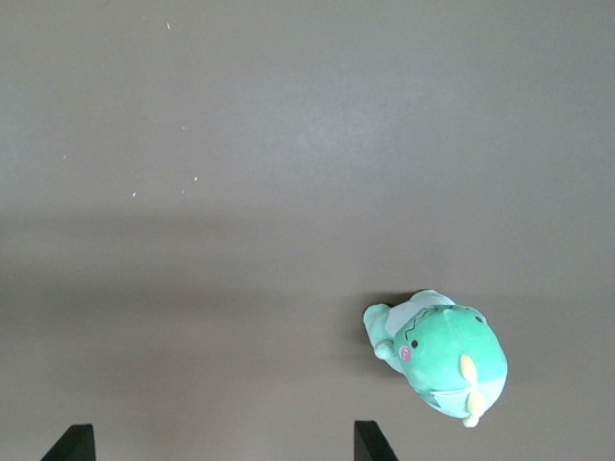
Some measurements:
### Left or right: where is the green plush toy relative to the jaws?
Right, that's it.

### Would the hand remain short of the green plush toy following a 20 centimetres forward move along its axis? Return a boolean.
true

